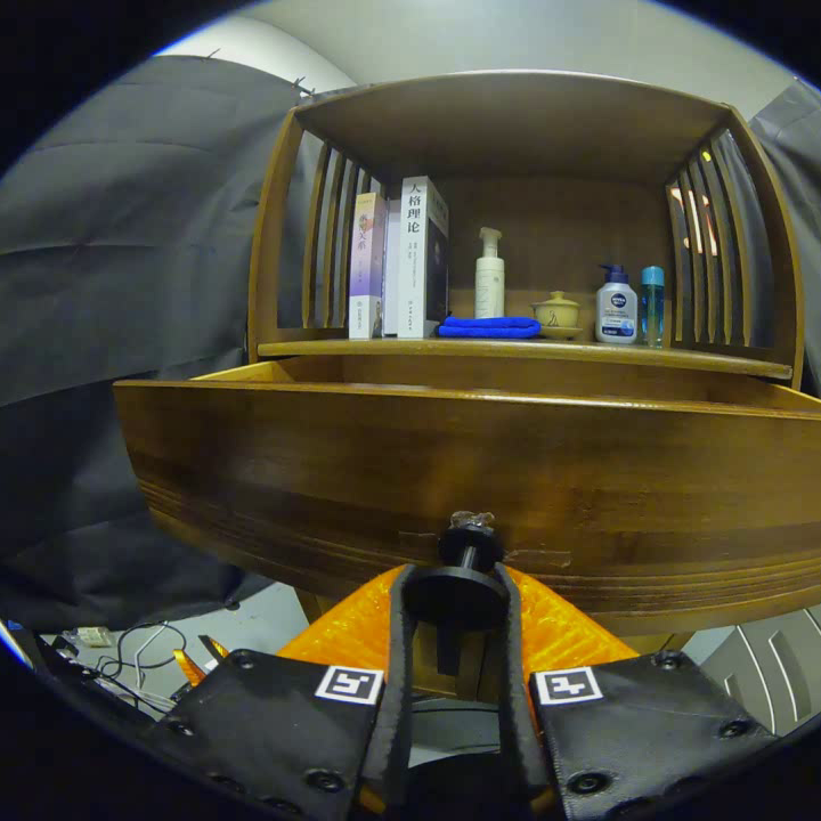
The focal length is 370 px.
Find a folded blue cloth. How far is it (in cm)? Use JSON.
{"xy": [489, 324], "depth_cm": 47.5}
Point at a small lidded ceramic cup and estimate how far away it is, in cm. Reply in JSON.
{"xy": [557, 313], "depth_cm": 51.1}
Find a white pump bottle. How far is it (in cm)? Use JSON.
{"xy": [489, 274], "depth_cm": 50.4}
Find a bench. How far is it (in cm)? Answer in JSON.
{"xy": [707, 357], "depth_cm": 27.1}
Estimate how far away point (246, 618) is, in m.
0.80
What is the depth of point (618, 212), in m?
0.52
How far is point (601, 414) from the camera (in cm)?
12.6
